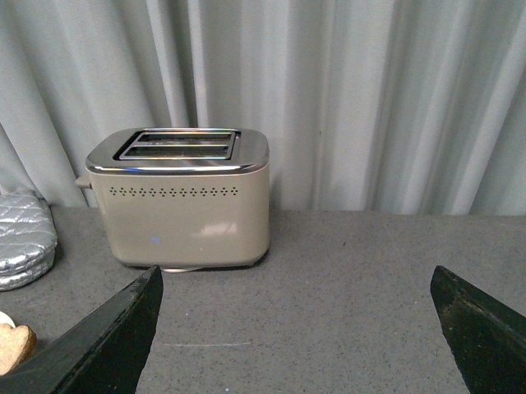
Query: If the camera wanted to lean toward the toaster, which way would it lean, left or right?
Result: left
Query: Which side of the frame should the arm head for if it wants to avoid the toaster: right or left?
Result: right
